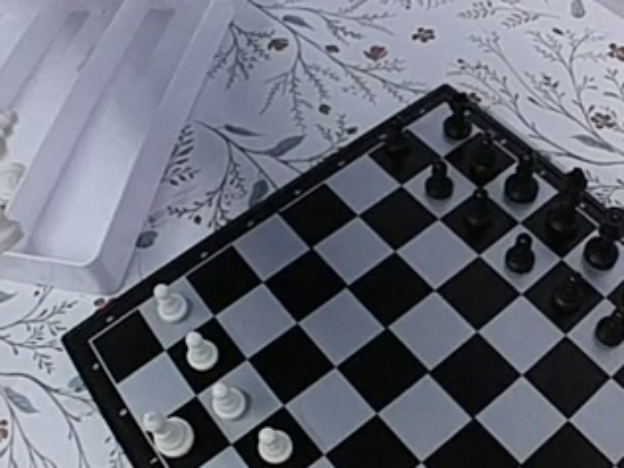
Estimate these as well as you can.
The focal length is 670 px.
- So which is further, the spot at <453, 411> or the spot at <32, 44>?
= spot at <32, 44>
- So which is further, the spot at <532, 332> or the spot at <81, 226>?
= spot at <81, 226>
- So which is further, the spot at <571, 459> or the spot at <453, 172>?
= spot at <453, 172>
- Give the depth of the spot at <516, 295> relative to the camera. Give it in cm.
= 33.0
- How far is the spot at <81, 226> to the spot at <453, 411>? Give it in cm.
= 25.4
